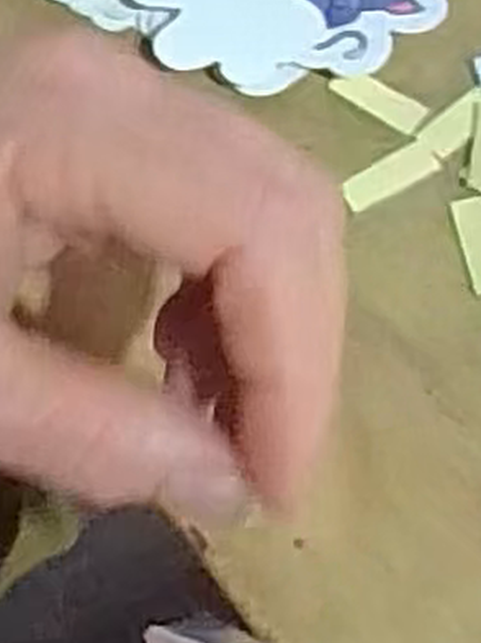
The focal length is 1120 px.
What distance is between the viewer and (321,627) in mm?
262

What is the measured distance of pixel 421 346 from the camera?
28.5cm

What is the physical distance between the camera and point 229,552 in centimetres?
27.0

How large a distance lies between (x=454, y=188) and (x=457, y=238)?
0.59 inches

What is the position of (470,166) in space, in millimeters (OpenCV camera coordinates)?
(63, -43, 302)

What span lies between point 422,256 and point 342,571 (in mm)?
83

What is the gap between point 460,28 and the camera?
31.7cm

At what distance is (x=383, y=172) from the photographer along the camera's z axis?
304mm

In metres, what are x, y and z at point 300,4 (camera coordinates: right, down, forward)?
(0.017, -0.093, 0.317)

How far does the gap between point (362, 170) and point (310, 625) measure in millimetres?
119

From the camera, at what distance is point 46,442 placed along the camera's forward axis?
0.18 metres

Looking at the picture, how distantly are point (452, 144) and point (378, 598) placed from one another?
12.2 cm

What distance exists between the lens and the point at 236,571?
0.882ft

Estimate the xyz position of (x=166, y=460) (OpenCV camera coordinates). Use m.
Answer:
(-0.012, 0.022, 0.185)

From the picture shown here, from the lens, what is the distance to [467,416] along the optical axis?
278 millimetres

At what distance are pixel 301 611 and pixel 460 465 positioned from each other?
5.1cm

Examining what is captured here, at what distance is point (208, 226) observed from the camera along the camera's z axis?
0.551 feet
